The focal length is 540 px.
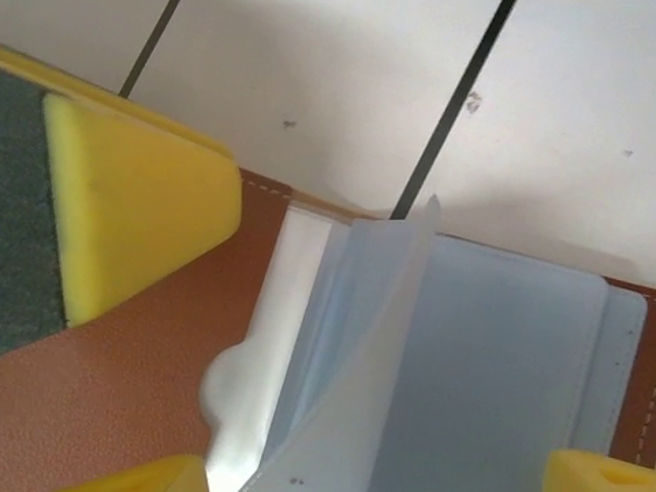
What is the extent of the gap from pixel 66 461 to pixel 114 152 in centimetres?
10.0

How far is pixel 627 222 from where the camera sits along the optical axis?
0.124m

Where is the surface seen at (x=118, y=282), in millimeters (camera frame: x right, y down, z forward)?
(-34, 6, 90)

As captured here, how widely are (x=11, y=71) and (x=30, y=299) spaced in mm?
33

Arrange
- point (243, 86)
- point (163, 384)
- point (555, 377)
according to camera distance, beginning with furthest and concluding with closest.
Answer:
point (243, 86), point (163, 384), point (555, 377)

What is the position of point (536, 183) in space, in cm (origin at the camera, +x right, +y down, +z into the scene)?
(5.2, -1.6, 13.3)

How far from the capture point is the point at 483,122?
0.141m

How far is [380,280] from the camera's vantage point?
0.129 m

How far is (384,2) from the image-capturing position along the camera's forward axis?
15.7cm

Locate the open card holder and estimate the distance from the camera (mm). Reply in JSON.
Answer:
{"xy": [104, 386], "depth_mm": 144}

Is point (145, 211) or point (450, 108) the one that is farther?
point (450, 108)

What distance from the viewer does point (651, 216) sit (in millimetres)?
123

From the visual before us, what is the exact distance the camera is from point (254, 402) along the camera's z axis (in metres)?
0.133

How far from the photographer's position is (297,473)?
123 mm

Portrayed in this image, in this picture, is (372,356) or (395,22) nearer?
(372,356)

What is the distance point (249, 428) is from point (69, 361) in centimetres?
5.5

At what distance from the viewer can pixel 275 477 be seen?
0.124 metres
